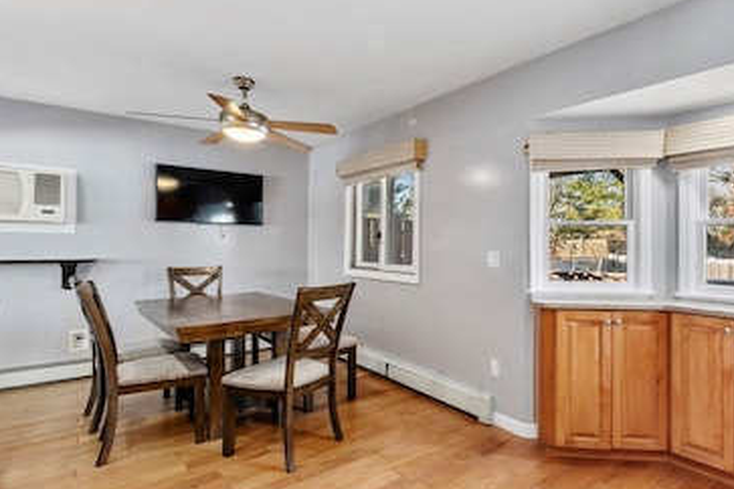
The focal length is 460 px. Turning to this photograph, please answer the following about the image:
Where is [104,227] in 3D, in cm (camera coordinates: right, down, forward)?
(-213, -15, 453)

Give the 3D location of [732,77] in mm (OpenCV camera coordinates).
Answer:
(1665, -763, 1744)

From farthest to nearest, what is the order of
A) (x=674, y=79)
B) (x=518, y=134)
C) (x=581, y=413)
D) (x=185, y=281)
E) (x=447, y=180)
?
1. (x=185, y=281)
2. (x=447, y=180)
3. (x=518, y=134)
4. (x=581, y=413)
5. (x=674, y=79)

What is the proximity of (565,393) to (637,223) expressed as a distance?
1083mm

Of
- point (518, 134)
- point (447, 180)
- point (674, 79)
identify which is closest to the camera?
point (674, 79)

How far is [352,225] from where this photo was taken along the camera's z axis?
4735 millimetres

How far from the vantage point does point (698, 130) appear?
6.89 feet

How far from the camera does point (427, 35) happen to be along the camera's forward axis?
8.06 ft

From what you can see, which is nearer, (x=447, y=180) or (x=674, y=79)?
(x=674, y=79)

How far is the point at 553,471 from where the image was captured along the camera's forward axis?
2211mm

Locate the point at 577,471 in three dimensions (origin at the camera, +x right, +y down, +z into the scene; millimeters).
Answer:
(1119, 1191, 2189)

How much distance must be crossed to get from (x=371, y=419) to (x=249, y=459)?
2.57 ft

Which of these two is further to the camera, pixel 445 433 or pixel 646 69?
pixel 445 433

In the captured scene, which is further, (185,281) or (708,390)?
(185,281)

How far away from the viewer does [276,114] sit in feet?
13.6

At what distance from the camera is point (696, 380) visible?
201 centimetres

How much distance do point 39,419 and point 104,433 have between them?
3.41ft

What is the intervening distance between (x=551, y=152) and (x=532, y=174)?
195mm

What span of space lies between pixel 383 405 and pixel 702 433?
6.76 feet

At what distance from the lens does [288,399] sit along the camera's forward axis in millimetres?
2561

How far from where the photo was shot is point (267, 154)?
5.16 meters

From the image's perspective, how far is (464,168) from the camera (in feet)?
10.5

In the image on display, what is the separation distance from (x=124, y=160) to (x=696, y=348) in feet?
15.4
